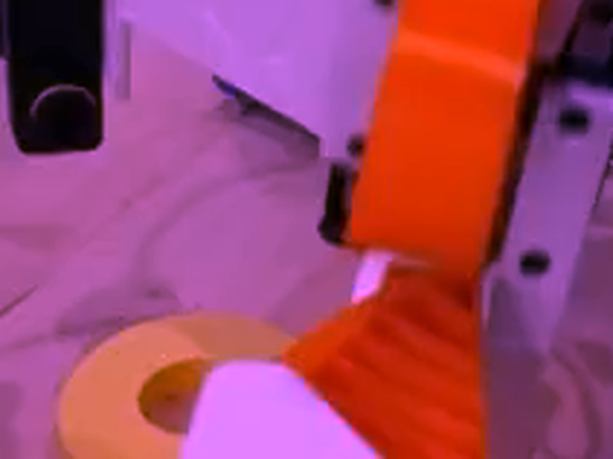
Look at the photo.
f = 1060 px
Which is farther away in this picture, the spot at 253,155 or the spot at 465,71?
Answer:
spot at 253,155
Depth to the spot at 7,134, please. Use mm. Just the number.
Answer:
545
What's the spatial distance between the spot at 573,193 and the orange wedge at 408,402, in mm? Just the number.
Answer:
95
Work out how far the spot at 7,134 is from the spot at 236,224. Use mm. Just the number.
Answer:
136
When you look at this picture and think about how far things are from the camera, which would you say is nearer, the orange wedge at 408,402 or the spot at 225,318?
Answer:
orange wedge at 408,402
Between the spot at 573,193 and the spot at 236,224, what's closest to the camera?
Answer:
spot at 573,193
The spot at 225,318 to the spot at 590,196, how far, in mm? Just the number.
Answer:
196
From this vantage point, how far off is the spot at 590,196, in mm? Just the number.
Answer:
240
